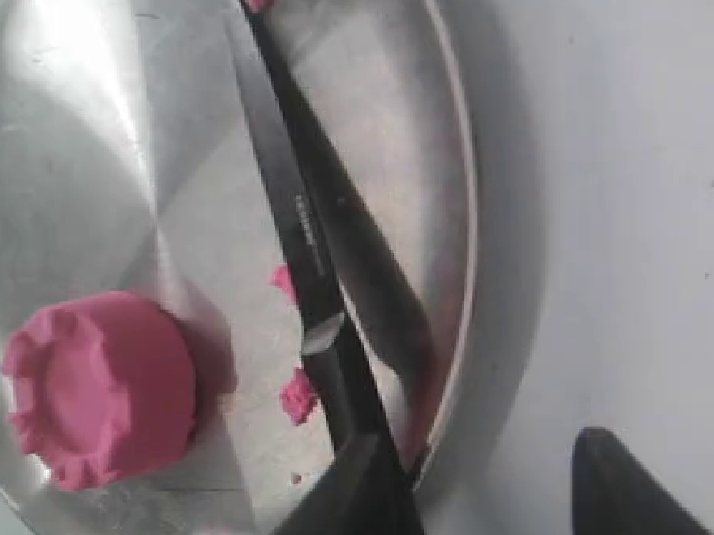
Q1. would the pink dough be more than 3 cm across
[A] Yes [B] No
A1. A

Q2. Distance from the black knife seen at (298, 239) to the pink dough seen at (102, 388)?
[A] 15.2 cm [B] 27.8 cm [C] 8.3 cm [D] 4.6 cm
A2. C

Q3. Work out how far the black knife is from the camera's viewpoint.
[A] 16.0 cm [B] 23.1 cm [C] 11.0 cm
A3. B

